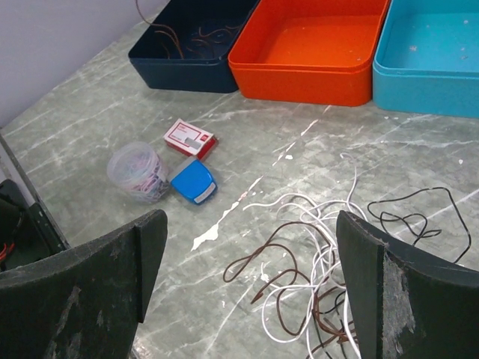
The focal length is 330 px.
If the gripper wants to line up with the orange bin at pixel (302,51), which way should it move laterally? right
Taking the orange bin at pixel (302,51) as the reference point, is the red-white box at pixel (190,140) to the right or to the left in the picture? left
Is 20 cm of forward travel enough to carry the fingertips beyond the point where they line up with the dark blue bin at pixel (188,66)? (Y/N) N
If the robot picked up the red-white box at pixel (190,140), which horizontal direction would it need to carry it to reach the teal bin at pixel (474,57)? right
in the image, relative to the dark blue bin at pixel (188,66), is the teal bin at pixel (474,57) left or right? right
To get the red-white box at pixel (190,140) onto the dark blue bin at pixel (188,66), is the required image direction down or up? up
